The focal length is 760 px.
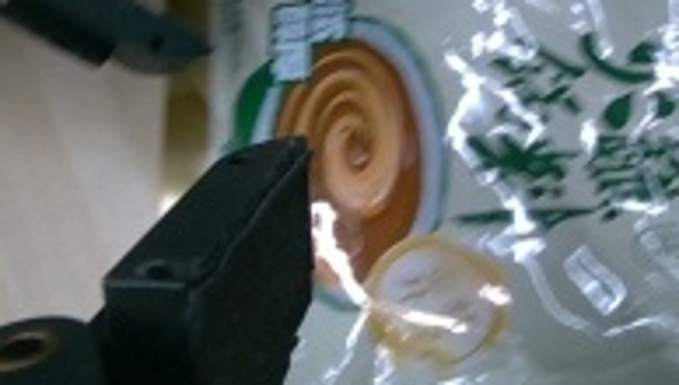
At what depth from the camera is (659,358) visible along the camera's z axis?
155 mm

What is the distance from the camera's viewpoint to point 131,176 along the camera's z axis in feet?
0.70

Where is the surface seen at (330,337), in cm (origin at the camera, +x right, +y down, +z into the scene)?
(-0.1, 3.1, 17.0)

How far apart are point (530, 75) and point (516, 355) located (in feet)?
0.21

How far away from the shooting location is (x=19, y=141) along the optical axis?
0.746 feet

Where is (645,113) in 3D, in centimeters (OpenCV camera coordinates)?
(7.1, -1.8, 16.6)

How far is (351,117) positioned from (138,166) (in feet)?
0.21

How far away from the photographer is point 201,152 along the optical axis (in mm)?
204

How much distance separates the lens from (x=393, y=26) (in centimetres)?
18.8

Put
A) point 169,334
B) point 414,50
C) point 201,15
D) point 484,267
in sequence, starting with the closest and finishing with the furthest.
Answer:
point 169,334 < point 484,267 < point 414,50 < point 201,15

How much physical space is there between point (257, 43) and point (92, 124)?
0.170 feet

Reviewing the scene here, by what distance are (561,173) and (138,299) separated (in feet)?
0.38

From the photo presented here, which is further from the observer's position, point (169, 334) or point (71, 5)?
point (71, 5)

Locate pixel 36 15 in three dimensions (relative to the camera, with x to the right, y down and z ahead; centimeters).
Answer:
(-6.5, -3.9, 17.7)

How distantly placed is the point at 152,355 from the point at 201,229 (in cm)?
1.3

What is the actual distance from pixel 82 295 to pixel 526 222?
0.371ft

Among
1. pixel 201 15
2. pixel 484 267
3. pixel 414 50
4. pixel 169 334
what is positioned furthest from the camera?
pixel 201 15

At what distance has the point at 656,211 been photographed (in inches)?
6.33

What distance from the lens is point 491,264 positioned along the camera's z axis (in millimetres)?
163

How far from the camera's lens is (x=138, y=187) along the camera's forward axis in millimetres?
211

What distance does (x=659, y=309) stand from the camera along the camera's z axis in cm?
15.8

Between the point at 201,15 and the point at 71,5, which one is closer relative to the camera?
the point at 71,5

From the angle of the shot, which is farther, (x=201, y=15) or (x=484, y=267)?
(x=201, y=15)
